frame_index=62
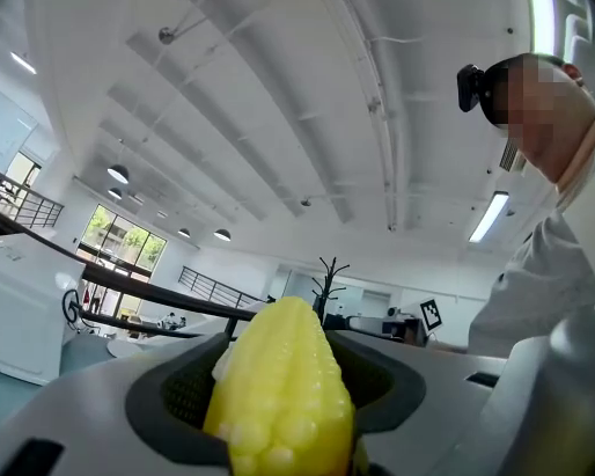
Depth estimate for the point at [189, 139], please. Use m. 3.3
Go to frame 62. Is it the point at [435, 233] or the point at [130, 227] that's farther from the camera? point at [130, 227]
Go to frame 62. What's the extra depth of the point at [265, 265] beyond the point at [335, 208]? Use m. 1.4
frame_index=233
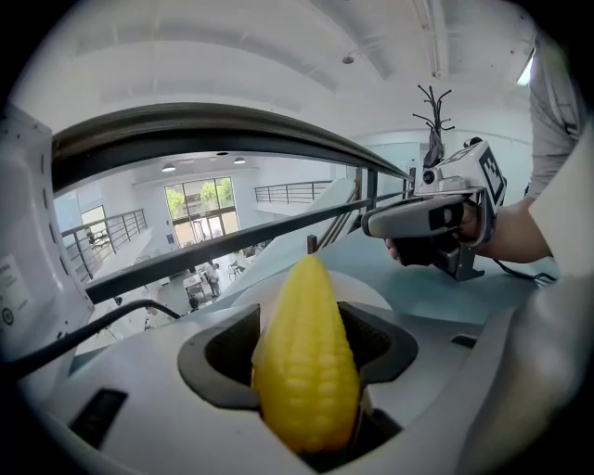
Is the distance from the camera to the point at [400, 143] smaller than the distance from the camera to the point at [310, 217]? No
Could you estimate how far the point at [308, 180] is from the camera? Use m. 4.8
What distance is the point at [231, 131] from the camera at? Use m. 0.2
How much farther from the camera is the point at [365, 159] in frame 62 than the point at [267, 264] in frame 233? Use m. 0.7
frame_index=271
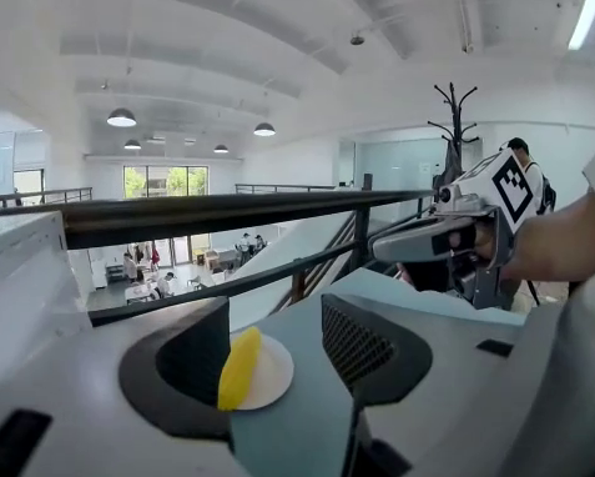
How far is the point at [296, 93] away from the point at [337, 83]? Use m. 1.2
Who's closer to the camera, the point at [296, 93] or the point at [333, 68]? point at [333, 68]
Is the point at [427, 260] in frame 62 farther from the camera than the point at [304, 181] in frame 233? No
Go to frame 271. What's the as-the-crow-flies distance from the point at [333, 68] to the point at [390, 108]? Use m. 1.5
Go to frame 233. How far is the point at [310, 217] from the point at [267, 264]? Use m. 1.7
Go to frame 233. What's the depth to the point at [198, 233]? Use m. 6.0
